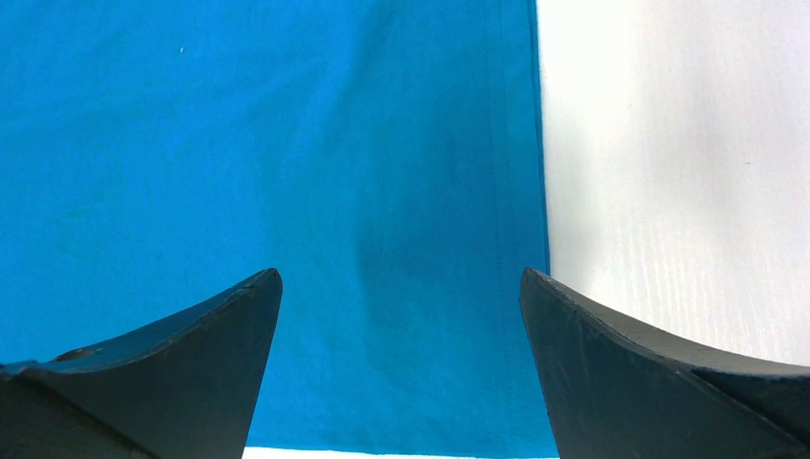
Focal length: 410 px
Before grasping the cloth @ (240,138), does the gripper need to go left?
yes

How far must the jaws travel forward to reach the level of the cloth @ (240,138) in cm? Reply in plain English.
Projected onto the approach axis, the distance from the fingertips to the cloth @ (240,138) comes to 8.8 cm.

